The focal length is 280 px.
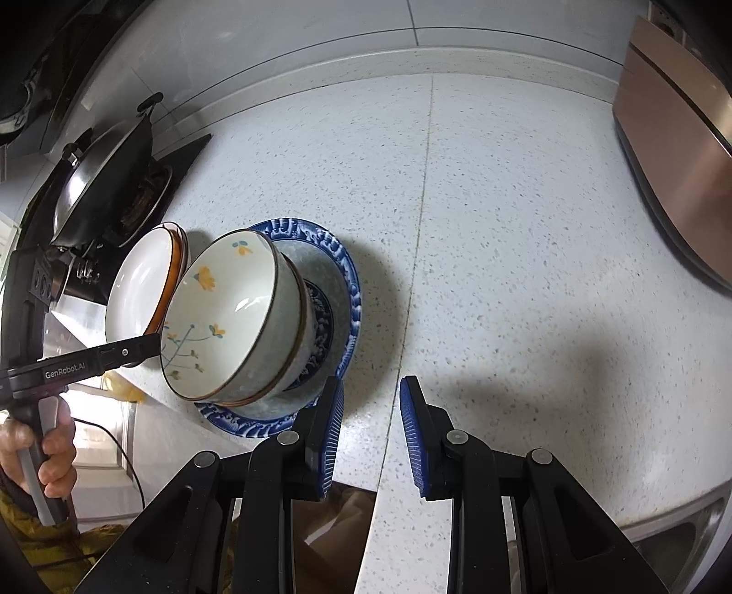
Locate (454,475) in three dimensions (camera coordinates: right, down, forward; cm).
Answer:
(2.3, 4.4, 6.7)

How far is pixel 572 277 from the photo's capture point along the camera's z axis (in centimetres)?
18.8

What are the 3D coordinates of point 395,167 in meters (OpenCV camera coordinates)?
(0.027, -0.148, 0.262)

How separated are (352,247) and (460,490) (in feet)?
0.702

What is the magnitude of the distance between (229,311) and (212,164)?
0.326 metres

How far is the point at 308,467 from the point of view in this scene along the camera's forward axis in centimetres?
7.2

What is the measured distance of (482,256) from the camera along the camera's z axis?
0.213 m

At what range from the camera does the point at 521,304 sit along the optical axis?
0.195 m

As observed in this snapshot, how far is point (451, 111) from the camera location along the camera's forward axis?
0.888 ft

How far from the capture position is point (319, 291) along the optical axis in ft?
0.743

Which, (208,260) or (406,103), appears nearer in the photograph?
(208,260)

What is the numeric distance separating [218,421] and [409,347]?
15.1cm

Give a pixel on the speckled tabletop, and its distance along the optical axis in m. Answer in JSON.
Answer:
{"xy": [526, 256], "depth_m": 0.203}

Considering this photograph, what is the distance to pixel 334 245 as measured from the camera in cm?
19.1

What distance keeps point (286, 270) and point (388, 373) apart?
104 millimetres

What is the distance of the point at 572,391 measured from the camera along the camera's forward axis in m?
0.166

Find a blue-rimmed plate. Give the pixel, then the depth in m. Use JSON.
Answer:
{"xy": [350, 283], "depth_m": 0.181}

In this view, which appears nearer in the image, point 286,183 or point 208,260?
point 208,260
